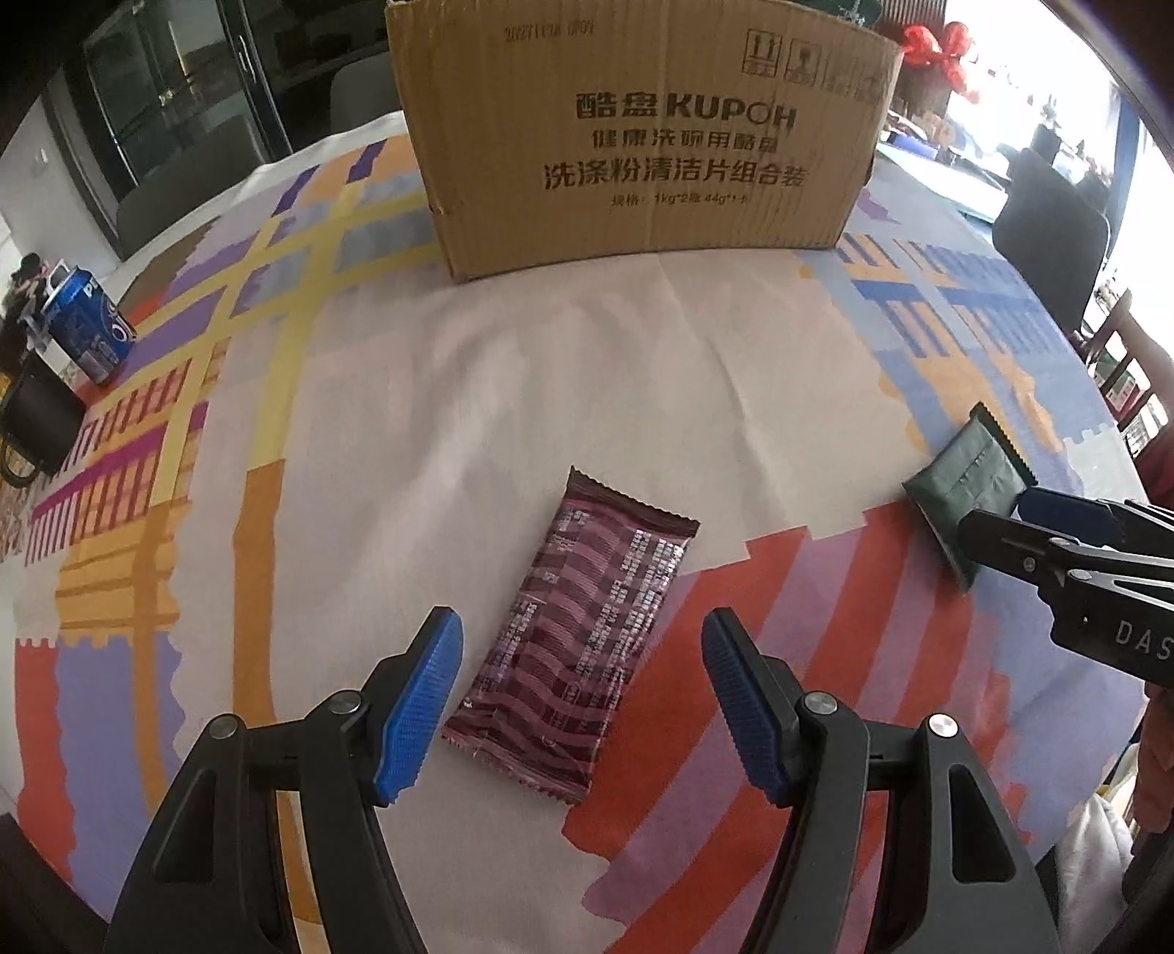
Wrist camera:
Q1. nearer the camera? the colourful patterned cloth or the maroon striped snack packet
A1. The maroon striped snack packet is in front.

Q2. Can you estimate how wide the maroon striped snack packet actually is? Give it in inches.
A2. Roughly 1.6 inches.

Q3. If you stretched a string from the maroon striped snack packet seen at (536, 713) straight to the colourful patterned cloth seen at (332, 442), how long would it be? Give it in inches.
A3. My estimate is 5.3 inches.

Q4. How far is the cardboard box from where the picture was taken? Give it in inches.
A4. I'd say 5.3 inches.

